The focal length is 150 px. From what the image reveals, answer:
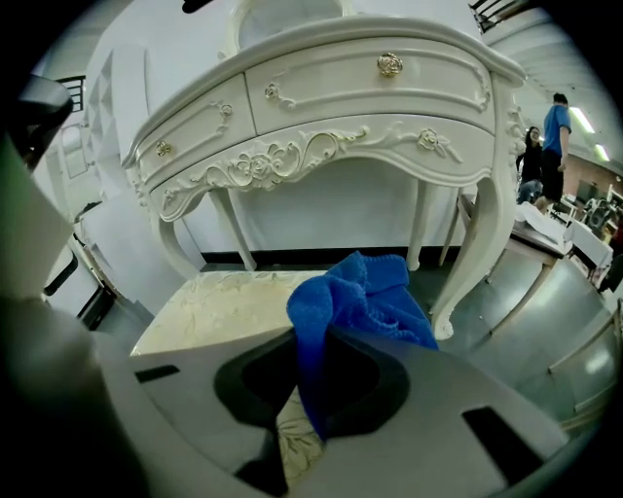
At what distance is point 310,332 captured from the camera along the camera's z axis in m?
0.09

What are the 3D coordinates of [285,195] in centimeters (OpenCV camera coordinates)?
(-13.8, -26.7, 66.5)

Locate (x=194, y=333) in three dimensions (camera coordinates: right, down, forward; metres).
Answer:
(-0.127, 0.086, 0.117)

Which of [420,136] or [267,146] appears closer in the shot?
[420,136]

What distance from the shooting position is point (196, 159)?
0.683ft

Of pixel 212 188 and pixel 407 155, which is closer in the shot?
pixel 407 155

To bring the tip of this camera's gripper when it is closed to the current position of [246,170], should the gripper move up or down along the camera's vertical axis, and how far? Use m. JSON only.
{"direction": "up", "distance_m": 0.189}

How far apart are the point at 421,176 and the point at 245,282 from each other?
278mm

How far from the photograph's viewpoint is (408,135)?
0.14 metres

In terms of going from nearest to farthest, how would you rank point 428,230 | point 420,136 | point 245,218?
point 420,136 < point 428,230 < point 245,218

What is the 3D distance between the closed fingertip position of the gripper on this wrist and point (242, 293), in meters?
0.10

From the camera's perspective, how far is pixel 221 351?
0.196 feet

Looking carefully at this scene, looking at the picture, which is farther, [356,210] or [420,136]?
[356,210]

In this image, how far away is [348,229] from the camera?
70.9 centimetres

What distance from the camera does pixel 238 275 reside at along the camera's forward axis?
0.628 feet

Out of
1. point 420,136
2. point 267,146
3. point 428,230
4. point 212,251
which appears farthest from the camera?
point 212,251

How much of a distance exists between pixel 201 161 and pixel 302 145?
0.664 ft

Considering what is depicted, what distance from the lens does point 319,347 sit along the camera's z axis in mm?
90

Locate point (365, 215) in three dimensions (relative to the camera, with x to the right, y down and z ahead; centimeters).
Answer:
(23.7, -17.1, 65.3)

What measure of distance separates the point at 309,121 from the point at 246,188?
0.15 metres

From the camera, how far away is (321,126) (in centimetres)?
16.6

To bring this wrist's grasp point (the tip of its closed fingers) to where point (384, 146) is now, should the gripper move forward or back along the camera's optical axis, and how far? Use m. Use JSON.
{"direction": "forward", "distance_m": 0.053}

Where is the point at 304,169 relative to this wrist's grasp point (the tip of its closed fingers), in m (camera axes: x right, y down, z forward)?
(-0.009, -0.178, 0.099)

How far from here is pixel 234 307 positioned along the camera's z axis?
14.4 centimetres

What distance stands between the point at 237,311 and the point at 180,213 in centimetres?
31.1

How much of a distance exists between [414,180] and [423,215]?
0.520ft

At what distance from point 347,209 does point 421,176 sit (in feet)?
1.64
